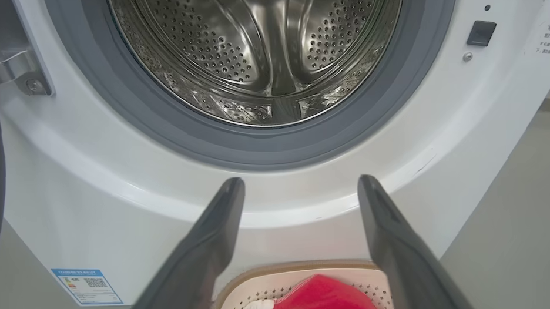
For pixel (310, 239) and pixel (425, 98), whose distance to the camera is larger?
It would be pixel (310, 239).
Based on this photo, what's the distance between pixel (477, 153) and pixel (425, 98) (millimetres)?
I'd say 89 millimetres.
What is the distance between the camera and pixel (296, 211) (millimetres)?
Pixel (296, 211) sits about 384 millimetres away.
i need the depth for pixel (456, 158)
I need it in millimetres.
It's about 309 millimetres away.
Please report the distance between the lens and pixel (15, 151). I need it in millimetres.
Its depth is about 291 millimetres.
